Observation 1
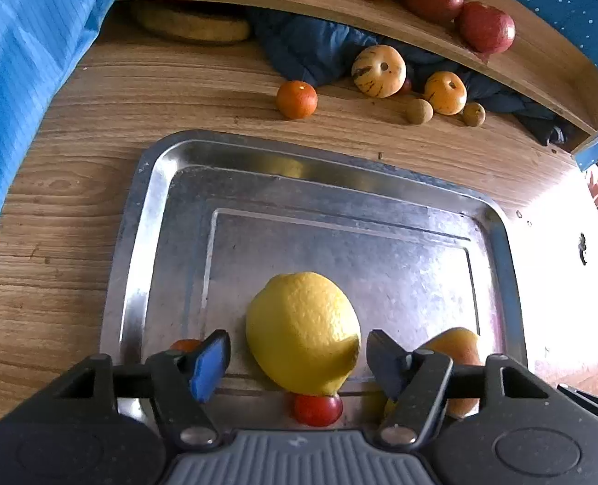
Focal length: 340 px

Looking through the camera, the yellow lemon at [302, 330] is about 14.1 centimetres away.
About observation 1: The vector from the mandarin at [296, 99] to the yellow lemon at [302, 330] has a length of 17.7 centimetres.
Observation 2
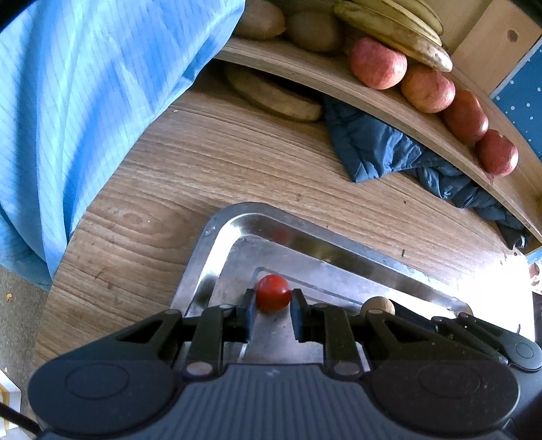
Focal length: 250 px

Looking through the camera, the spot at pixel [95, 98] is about 13.0 centimetres away.
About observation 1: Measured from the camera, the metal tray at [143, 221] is 18.1 centimetres away.
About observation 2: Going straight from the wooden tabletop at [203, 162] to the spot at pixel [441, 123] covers 28.5 centimetres.
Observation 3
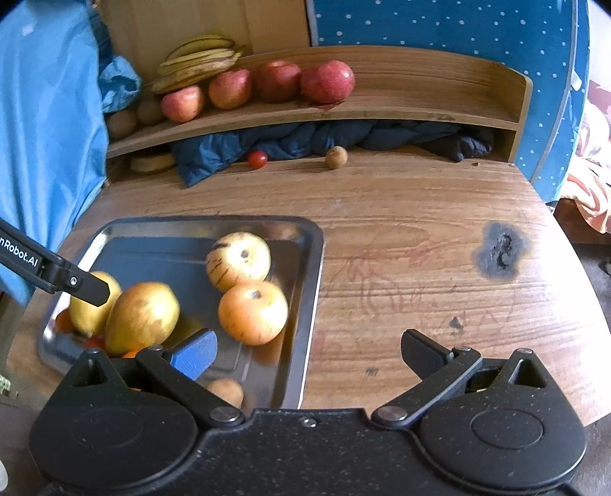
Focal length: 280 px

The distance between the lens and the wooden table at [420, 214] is 27.6 centimetres.
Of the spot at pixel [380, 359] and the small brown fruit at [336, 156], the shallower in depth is the spot at pixel [380, 359].
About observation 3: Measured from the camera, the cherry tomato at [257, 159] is 35.3 centimetres away.
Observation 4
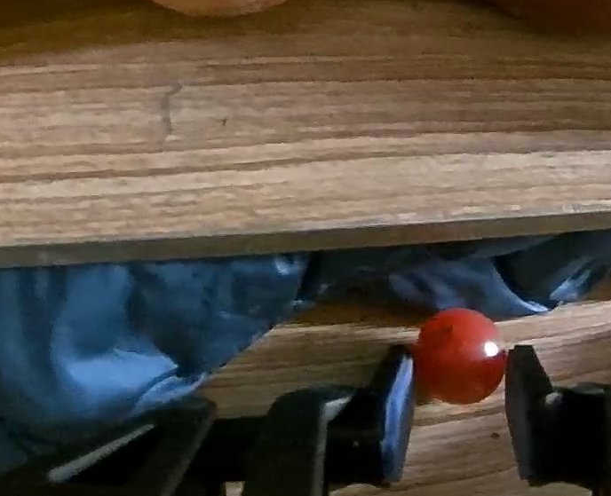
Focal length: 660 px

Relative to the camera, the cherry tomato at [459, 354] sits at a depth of 13.8 centimetres.
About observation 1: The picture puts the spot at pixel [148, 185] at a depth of 18.7 centimetres.
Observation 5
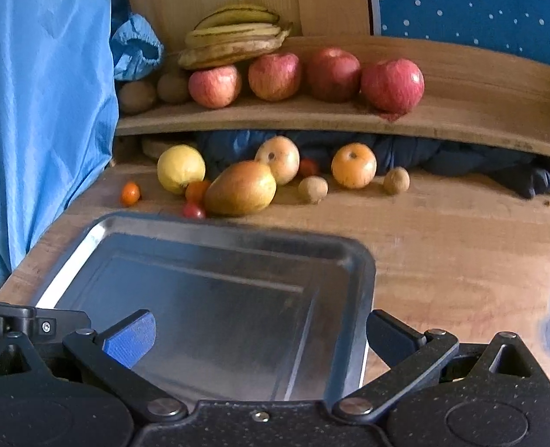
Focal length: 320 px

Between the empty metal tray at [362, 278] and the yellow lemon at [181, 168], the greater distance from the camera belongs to the yellow lemon.
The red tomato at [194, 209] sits 31.9 centimetres from the camera.
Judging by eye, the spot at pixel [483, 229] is 27.1 centimetres from the camera.
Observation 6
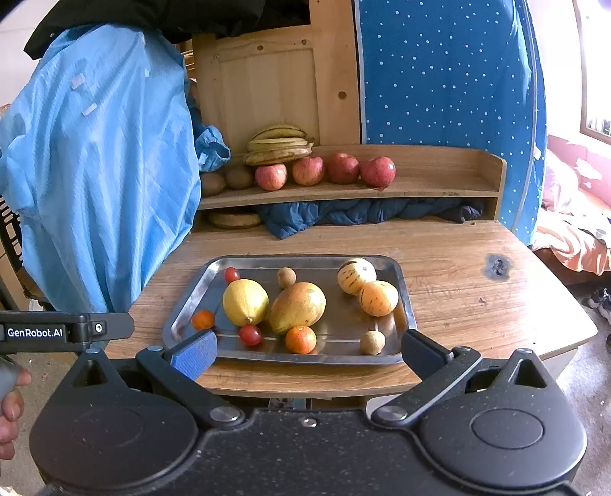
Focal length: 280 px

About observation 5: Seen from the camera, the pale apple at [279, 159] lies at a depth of 33.3 centimetres.
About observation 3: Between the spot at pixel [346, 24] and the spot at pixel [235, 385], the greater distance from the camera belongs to the spot at pixel [346, 24].
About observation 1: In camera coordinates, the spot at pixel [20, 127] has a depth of 16.0 centimetres.
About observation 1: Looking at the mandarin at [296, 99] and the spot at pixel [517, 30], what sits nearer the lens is the mandarin at [296, 99].
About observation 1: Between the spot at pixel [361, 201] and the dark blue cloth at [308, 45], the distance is 14.7 centimetres.
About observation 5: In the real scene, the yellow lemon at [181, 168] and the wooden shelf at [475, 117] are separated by 33.6 centimetres, point to point.
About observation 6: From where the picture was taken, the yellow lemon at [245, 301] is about 31.0 centimetres away.
